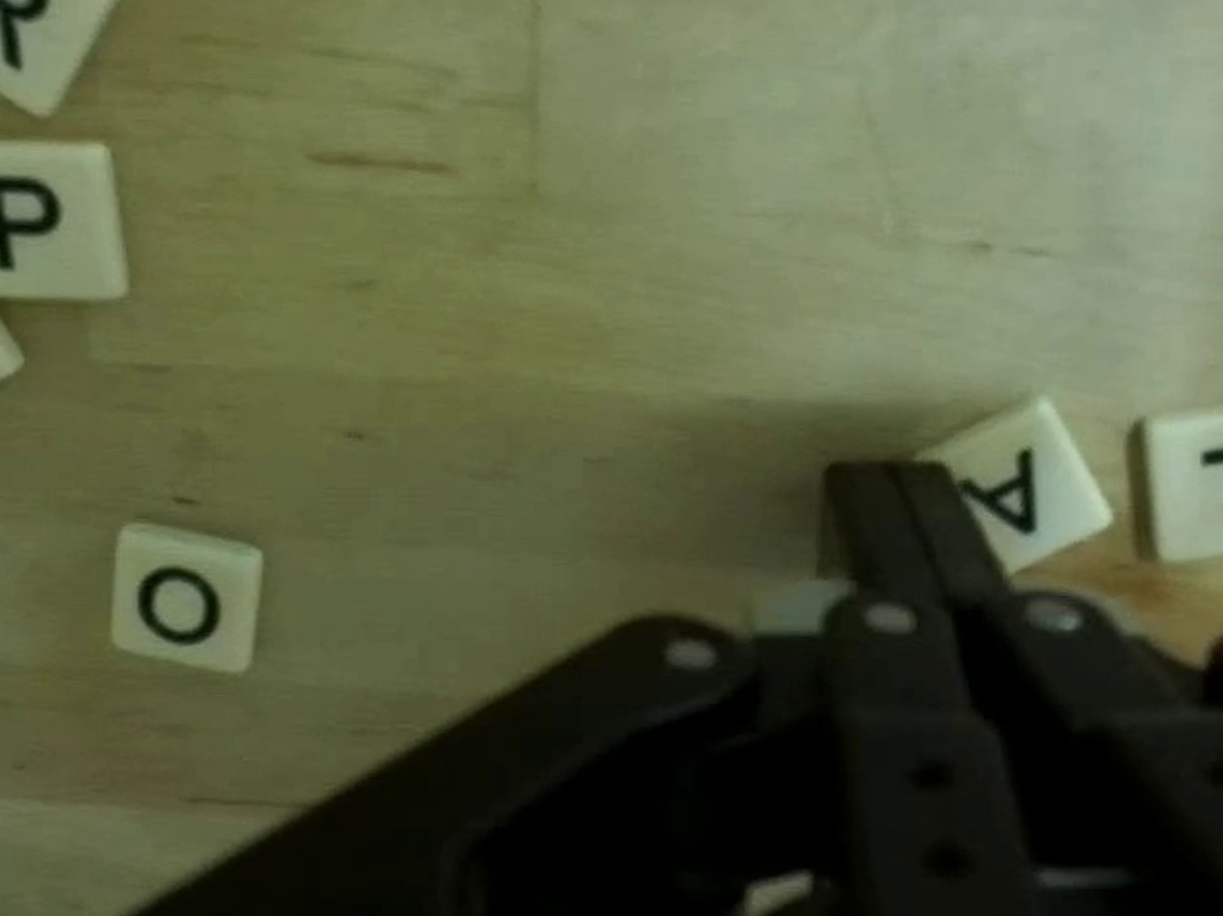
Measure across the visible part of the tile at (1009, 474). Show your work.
Actual size ≈ 1.9 cm
Edges: (980, 421), (1053, 554)
Size in pixels = √((1053 - 980)² + (554 - 421)²) = 152 px
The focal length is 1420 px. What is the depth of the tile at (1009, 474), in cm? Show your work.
Distance from the camera = focal length × actual size / size in pixels = 1420 × 1.9 / 152 = 17.8 cm
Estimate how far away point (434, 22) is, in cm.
15.6
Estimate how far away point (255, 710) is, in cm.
19.7
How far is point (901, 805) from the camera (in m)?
0.094
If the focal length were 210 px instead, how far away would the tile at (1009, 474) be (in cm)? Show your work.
Distance from the camera = focal length × actual size / size in pixels = 210 × 1.9 / 152 = 2.6 cm
